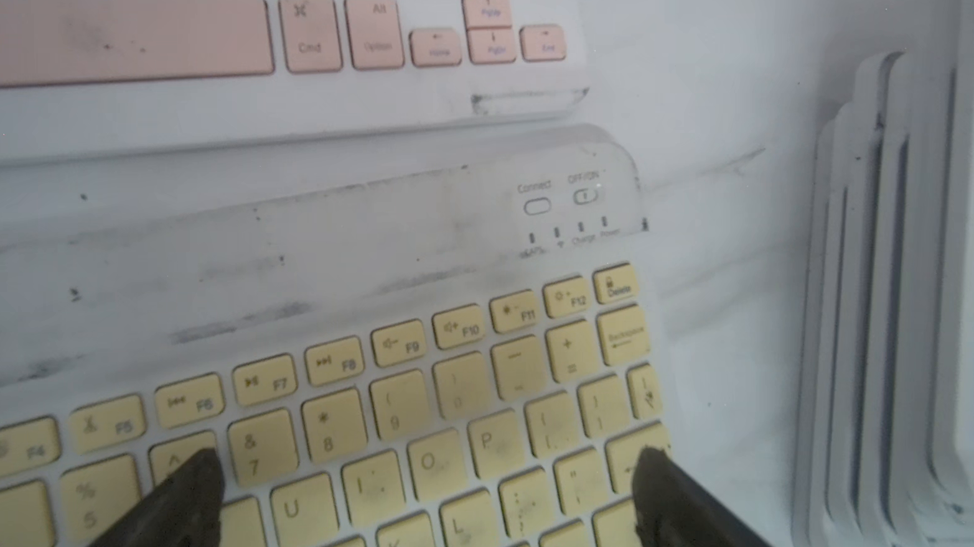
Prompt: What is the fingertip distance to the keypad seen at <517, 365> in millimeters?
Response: ~37 mm

